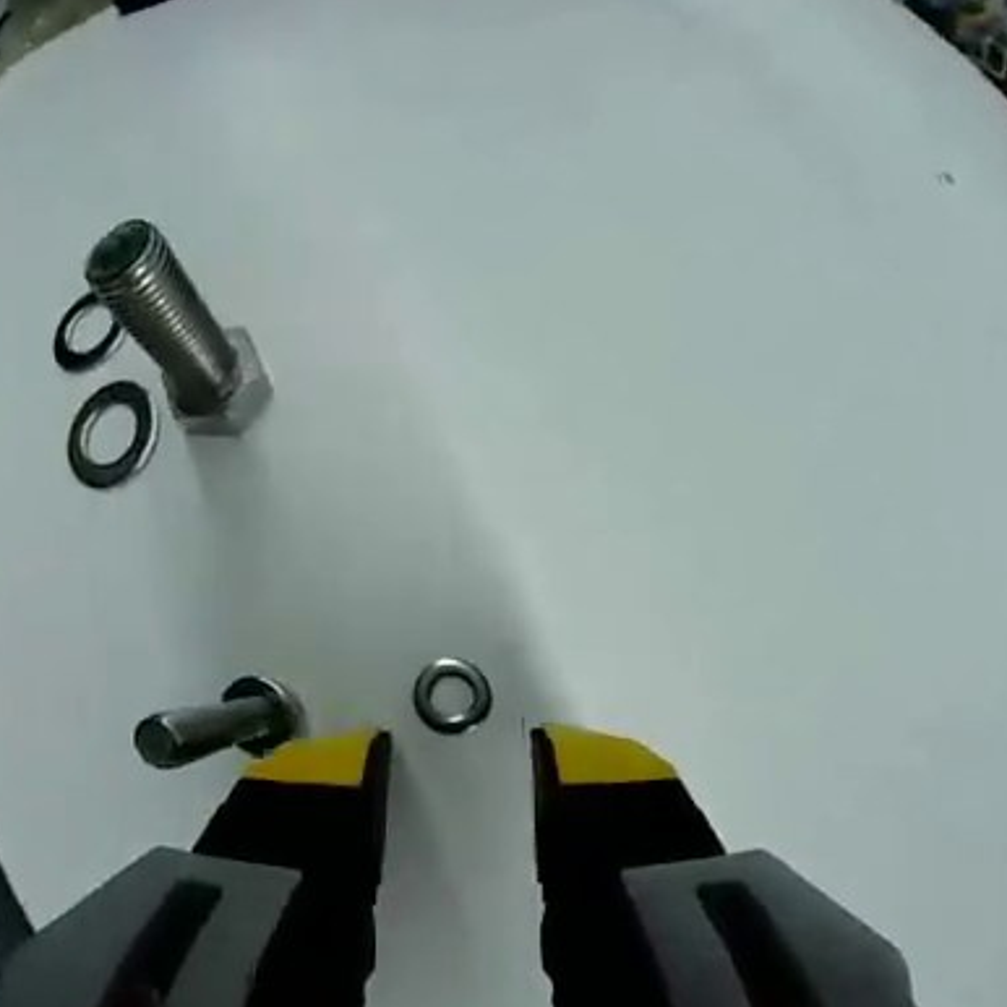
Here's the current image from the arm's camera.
Give a pixel on a washer, and its distance along the optical axis in cm. [452, 697], 13.1 cm
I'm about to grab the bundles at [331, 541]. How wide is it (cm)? not in view
